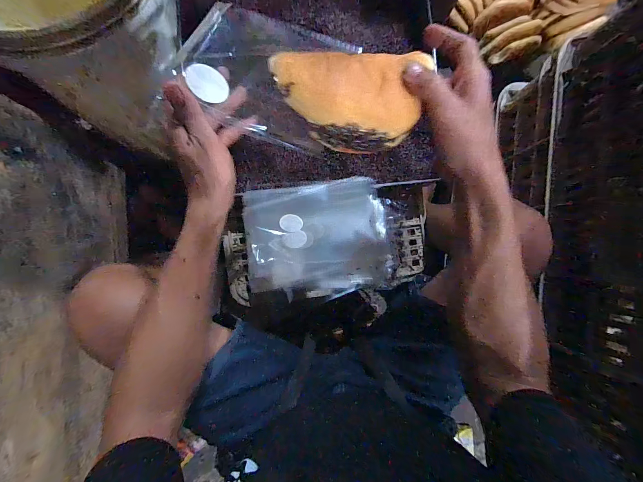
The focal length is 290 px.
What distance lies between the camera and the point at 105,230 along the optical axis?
21.98 inches

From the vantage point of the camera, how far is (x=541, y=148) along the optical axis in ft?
1.388

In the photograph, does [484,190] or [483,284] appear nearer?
[484,190]

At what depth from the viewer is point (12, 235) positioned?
0.376 m

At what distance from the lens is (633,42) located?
316 mm

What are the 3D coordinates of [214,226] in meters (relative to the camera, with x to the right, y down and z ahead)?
(-0.109, -0.015, 0.291)

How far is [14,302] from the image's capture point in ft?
1.239

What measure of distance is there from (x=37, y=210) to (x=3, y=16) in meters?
0.349

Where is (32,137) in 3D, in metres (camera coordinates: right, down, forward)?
(-0.415, -0.149, 0.410)

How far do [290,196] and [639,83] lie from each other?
17.42 inches

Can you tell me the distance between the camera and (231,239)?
54.4 centimetres

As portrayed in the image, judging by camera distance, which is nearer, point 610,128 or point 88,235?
point 610,128

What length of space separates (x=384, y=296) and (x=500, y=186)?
0.984ft

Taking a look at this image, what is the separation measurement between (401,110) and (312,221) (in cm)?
27.8

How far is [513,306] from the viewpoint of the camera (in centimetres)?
27.3

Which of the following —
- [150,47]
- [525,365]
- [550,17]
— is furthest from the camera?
[550,17]

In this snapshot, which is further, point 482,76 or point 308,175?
point 308,175

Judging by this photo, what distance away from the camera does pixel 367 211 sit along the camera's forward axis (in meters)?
0.492

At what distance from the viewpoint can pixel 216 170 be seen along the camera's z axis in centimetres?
27.5

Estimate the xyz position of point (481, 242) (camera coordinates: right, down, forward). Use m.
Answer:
(0.154, 0.001, 0.275)

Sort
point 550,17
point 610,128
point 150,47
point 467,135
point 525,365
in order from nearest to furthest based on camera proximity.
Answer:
point 467,135
point 525,365
point 610,128
point 150,47
point 550,17

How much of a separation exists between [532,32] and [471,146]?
2.576ft

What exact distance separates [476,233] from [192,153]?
280 millimetres
